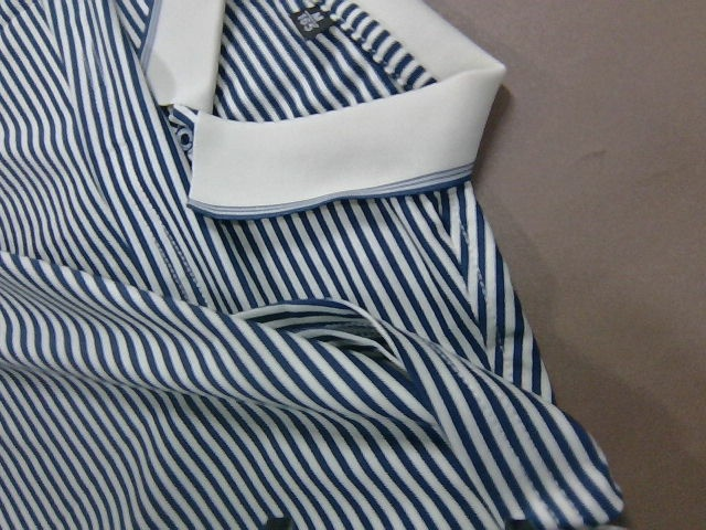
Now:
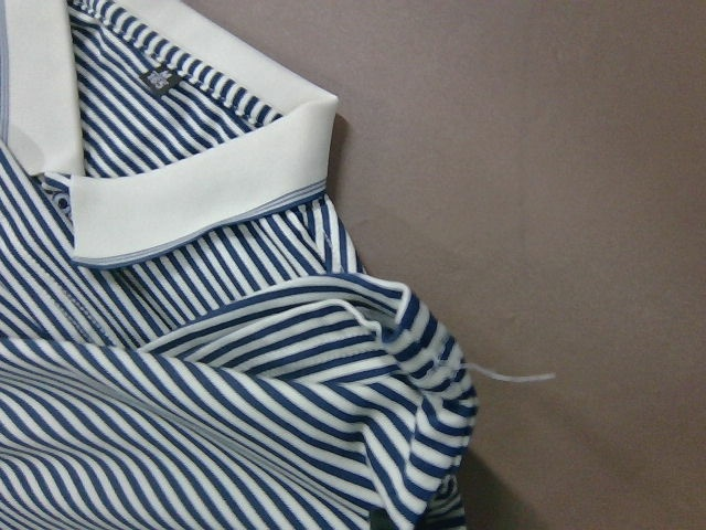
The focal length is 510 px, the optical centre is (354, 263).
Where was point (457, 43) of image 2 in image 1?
out of view
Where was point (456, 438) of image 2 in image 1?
out of view
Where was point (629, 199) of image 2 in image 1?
out of view
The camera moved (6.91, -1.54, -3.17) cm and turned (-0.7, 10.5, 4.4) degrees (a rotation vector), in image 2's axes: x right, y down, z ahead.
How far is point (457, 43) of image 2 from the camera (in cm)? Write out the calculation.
Match in image 1: out of view, so can't triangulate
Depth by eye ~ 21.5 cm
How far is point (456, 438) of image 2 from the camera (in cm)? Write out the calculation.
Match in image 1: out of view, so can't triangulate
Depth by eye ~ 15.1 cm
